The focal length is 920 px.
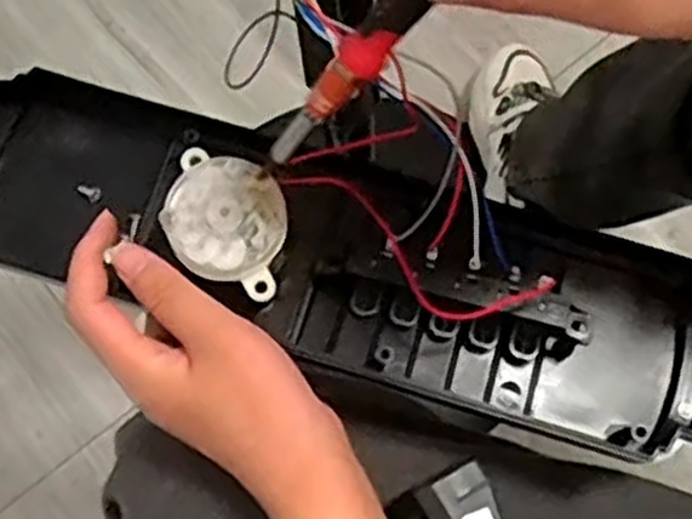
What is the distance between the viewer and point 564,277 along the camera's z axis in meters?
0.420

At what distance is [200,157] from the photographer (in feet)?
1.312

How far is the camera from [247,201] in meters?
0.384

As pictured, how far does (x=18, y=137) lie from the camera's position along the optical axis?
0.418 m

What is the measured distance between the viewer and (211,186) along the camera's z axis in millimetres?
385

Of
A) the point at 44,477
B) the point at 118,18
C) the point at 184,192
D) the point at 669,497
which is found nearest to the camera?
the point at 184,192

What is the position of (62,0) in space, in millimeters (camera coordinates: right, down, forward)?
(-363, -331, 1162)

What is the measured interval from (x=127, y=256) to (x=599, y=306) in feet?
0.690

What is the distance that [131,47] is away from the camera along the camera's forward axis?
1.107m

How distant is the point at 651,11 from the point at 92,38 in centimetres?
100.0

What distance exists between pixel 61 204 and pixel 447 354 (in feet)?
0.624

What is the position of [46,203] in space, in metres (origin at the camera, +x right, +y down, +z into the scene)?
(-0.138, -0.026, 0.420)

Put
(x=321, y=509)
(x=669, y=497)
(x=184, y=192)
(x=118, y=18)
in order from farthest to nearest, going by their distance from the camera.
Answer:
(x=118, y=18) → (x=669, y=497) → (x=184, y=192) → (x=321, y=509)

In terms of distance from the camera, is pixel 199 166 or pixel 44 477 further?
pixel 44 477

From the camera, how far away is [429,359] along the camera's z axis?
1.340 feet

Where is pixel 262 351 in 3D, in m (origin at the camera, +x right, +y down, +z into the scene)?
(-0.033, 0.036, 0.363)

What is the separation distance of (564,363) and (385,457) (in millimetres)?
90

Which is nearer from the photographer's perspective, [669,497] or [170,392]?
[170,392]

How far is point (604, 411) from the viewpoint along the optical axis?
402mm

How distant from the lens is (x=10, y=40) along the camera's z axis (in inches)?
45.94

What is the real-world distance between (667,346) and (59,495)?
2.335ft

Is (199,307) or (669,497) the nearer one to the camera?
(199,307)

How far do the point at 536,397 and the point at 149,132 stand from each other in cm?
20.8
